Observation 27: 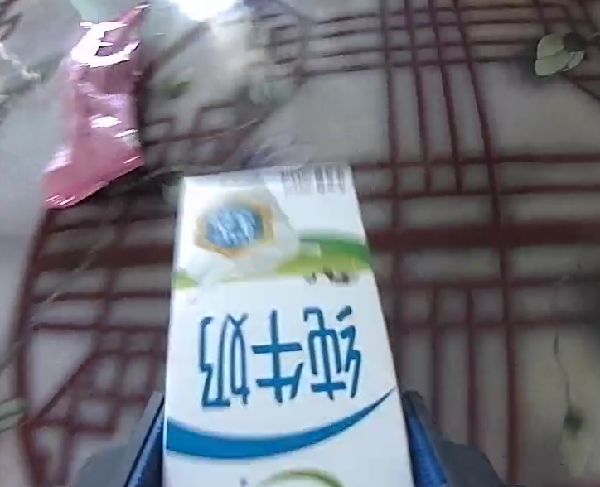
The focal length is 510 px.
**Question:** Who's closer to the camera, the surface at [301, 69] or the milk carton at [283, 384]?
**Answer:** the milk carton at [283, 384]

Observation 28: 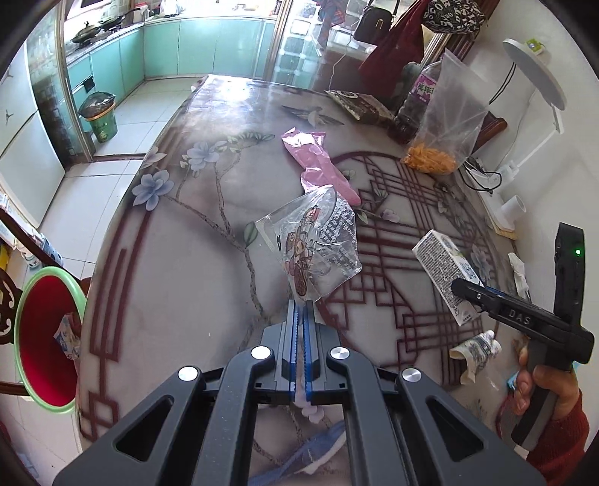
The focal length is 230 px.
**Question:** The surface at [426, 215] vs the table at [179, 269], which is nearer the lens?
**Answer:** the table at [179, 269]

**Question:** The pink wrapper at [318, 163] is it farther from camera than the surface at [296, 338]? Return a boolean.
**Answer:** true

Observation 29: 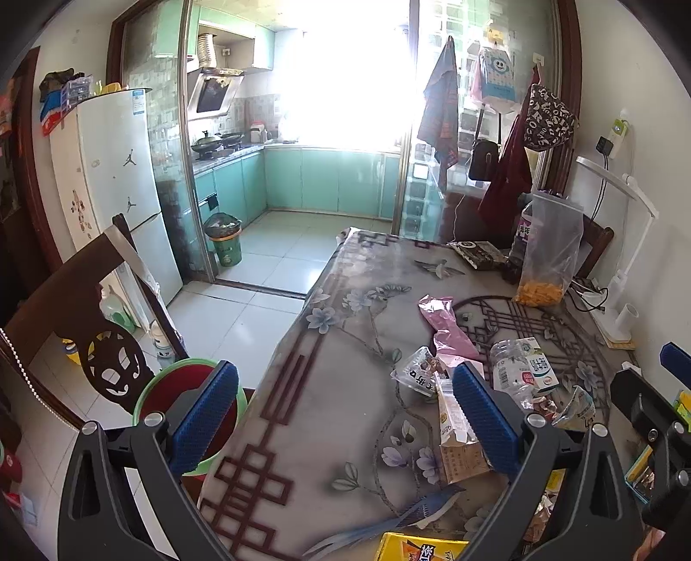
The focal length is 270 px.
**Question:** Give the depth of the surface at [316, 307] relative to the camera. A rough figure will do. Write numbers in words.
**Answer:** fifty-one centimetres

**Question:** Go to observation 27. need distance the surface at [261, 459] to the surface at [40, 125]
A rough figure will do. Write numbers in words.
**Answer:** thirty-one centimetres

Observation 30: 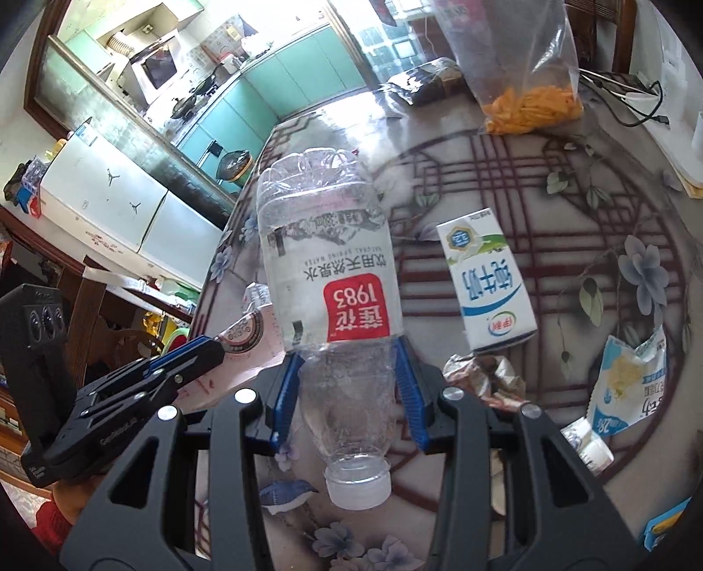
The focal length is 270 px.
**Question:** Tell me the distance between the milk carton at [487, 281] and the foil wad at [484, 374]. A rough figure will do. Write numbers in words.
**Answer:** seven centimetres

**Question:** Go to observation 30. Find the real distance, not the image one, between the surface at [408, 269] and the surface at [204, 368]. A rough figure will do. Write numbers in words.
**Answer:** twenty centimetres

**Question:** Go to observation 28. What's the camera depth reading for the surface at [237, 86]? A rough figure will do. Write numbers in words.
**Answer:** forty-three centimetres

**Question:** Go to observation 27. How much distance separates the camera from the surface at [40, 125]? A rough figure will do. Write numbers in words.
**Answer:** thirty-two centimetres

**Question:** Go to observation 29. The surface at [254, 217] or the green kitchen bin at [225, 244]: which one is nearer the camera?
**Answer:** the green kitchen bin at [225, 244]

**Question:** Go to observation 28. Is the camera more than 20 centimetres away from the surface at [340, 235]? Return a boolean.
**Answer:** false

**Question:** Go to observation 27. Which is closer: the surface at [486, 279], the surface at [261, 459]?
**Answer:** the surface at [261, 459]

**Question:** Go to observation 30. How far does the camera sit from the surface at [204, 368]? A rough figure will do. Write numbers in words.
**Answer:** fifteen centimetres

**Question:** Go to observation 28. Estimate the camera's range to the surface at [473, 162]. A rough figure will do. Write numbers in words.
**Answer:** fifty-nine centimetres

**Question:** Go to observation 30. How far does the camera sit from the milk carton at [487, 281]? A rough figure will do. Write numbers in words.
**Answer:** eighteen centimetres

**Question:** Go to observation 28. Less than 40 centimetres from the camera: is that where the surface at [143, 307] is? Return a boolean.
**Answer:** true

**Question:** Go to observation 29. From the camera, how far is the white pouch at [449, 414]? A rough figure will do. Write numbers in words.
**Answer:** twenty-nine centimetres

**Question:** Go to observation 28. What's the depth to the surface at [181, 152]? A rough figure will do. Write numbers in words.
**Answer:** twenty-nine centimetres

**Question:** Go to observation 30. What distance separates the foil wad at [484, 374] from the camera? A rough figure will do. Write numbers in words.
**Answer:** sixteen centimetres

